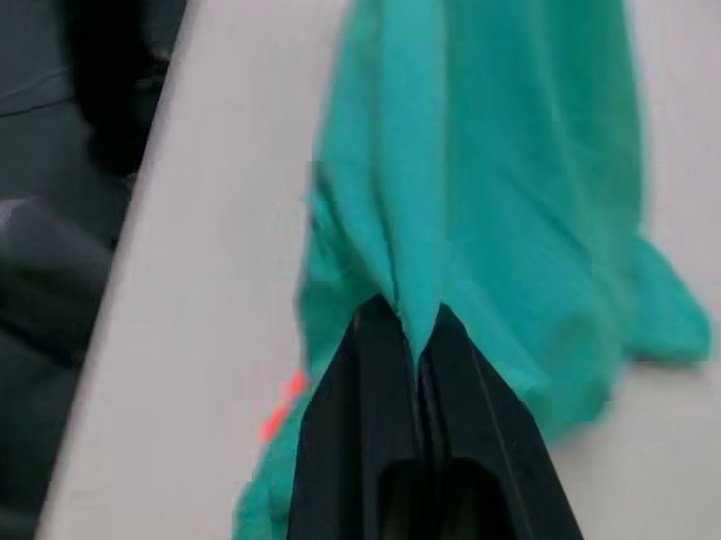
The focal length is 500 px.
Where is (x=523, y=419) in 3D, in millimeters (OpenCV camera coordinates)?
(22, 20, 66)

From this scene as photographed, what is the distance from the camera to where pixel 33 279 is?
0.41m

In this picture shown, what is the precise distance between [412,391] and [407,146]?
5.3 centimetres

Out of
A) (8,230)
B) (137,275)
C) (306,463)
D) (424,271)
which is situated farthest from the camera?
(8,230)

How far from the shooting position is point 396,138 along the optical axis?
0.10 metres

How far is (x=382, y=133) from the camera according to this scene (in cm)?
10.2

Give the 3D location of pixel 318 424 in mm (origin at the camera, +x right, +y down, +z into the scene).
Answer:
(-5, 20, 64)

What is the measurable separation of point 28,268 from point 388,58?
408 millimetres

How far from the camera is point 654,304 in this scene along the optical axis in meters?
0.28

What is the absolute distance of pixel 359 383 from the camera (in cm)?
6.7

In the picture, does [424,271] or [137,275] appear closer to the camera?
[424,271]

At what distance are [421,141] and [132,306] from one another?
203 mm

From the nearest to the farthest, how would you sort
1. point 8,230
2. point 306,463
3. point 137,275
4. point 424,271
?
1. point 306,463
2. point 424,271
3. point 137,275
4. point 8,230

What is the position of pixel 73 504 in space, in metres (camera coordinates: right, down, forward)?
(-0.120, 0.098, 0.200)

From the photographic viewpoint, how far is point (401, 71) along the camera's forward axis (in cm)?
10.9

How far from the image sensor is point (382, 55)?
0.11m

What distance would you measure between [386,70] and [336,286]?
0.163 ft

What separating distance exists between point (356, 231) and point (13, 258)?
406mm

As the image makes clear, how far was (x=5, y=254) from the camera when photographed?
15.04 inches

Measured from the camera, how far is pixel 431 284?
0.09 m
